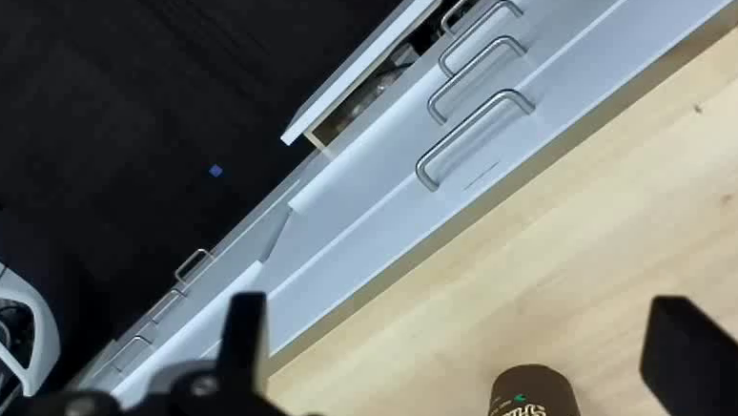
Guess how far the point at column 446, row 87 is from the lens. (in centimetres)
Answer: 70.5 centimetres
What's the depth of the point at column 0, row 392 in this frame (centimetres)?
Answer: 149.1 centimetres
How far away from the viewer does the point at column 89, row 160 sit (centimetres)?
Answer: 151.5 centimetres
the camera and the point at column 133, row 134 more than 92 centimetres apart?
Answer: Yep
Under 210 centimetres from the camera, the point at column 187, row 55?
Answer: Yep
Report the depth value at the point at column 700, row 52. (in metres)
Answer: 0.408 metres
